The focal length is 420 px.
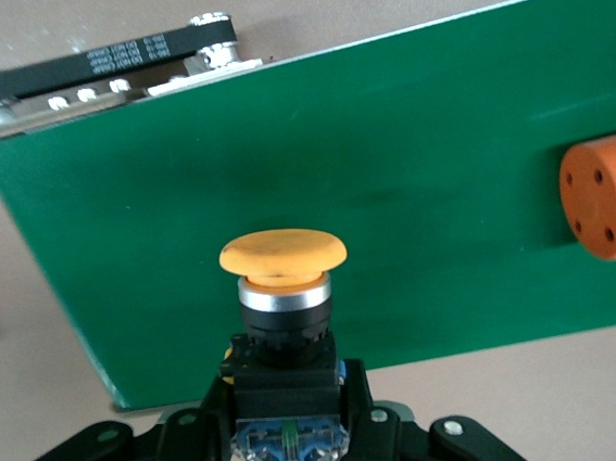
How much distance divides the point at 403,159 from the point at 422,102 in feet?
0.076

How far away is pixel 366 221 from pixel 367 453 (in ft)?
0.331

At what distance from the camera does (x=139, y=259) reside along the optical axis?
0.196m

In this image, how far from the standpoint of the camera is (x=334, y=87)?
0.159 meters

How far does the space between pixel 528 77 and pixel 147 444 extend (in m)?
0.174

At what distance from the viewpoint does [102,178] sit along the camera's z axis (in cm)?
18.2

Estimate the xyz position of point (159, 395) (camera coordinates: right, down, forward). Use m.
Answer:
(-0.078, 0.087, 0.224)

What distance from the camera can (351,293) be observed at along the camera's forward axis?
0.626ft

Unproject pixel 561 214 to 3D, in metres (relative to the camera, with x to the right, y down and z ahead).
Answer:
(0.105, -0.007, 0.170)

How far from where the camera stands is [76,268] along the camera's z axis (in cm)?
20.1

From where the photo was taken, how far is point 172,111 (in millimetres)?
168

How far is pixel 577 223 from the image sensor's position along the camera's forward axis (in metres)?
0.163

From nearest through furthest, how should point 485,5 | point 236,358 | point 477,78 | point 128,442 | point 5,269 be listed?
point 128,442 < point 236,358 < point 477,78 < point 485,5 < point 5,269

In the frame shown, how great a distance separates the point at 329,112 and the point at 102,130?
9.3 centimetres

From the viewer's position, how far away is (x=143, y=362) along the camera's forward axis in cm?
21.8

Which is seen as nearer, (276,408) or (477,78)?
(276,408)

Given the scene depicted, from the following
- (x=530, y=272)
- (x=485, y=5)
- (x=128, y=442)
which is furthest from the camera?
(x=485, y=5)

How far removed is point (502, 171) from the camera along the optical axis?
166 millimetres

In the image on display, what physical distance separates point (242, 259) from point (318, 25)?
0.149m

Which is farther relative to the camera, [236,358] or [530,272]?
[530,272]

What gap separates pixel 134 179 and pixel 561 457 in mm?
363

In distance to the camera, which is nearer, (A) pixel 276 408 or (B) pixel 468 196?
(A) pixel 276 408

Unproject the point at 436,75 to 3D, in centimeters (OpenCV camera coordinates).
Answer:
(4.8, -5.8, 15.5)
